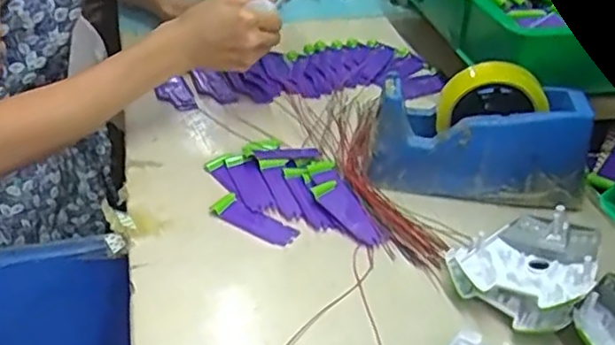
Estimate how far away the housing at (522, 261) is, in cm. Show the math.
Opposite edges: (446, 266), (598, 266)
Physical span ≈ 12.3 cm
Span in pixels = 598 − 446 = 152 px
Focal length ≈ 660 px
Distance from the camera = focal length × physical span / span in pixels = 660 × 12.3 / 152 = 53.4 cm
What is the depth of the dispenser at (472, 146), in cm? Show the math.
Opposite edges: (376, 133), (588, 150)
Physical span ≈ 20.0 cm
Span in pixels = √((588 − 376)² + (150 − 133)²) = 213 px
Distance from the camera = focal length × physical span / span in pixels = 660 × 20.0 / 213 = 62.0 cm
